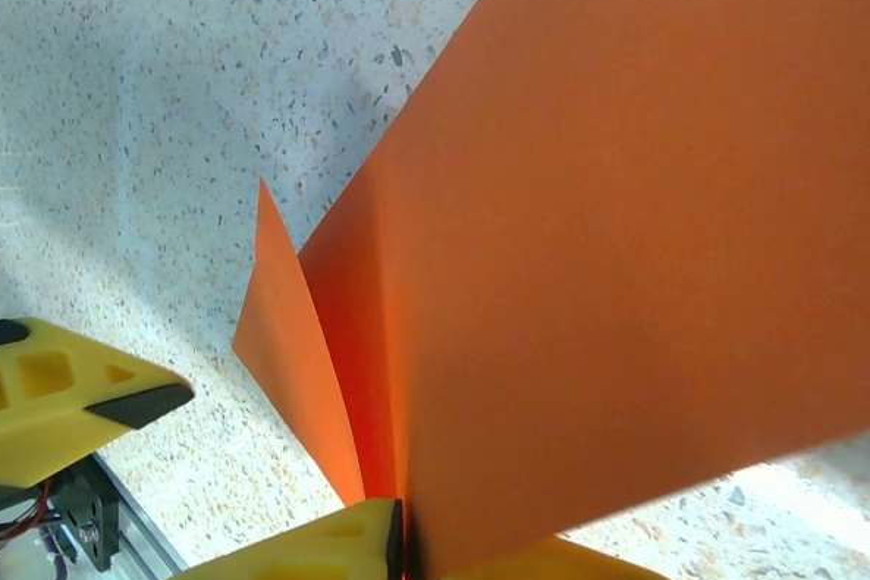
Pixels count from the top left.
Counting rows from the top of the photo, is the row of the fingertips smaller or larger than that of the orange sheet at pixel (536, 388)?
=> larger
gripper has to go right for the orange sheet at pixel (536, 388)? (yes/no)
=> yes
